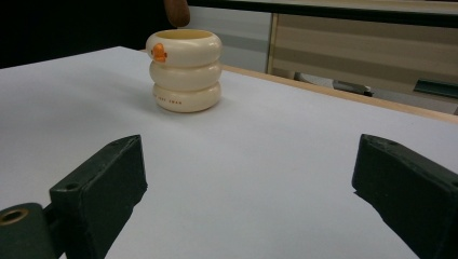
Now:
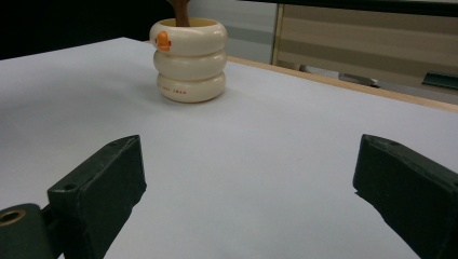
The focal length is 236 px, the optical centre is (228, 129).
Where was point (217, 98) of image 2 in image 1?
[213, 108]
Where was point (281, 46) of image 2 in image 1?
[276, 54]
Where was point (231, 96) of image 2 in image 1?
[227, 106]
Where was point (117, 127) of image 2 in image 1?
[113, 138]
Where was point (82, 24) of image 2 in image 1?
[78, 33]
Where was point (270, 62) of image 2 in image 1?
[265, 70]
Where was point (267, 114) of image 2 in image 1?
[262, 124]
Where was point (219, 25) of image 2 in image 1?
[215, 37]
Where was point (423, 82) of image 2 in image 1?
[415, 89]
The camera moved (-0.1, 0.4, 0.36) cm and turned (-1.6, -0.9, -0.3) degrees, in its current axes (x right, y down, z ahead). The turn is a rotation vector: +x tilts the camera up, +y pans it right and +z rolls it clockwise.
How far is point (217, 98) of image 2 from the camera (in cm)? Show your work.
In image 1: (213, 108)
Lens distortion: small
Corrected for the turn = (213, 108) rotated by (1.6, 0.9, 0.3) degrees = (217, 101)
Shift in y = 101 - 98 = 3 px, too small to triangulate
Depth ≈ 34.6 cm
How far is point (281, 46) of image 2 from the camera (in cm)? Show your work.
In image 1: (276, 54)
Lens distortion: small
Corrected for the turn = (276, 54) rotated by (1.6, 0.9, 0.3) degrees = (281, 47)
Shift in y = 47 - 46 = 1 px, too small to triangulate
Depth ≈ 150.3 cm
